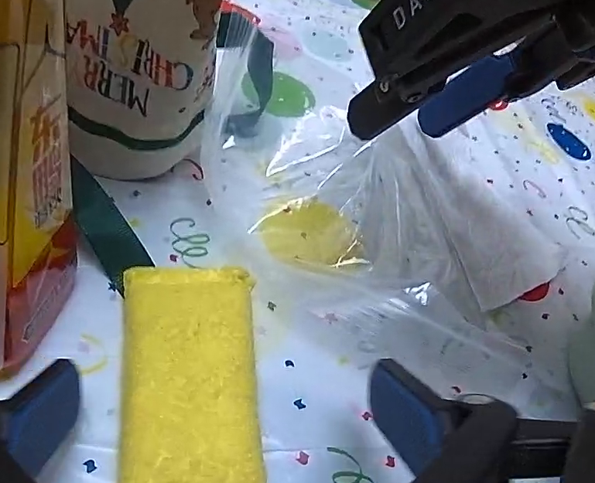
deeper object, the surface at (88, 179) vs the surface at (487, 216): the surface at (487, 216)
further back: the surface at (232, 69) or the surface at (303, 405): the surface at (232, 69)
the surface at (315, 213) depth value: 9 inches
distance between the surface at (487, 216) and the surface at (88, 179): 7 inches
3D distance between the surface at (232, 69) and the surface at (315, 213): 3 inches
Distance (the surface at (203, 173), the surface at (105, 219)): 2 inches
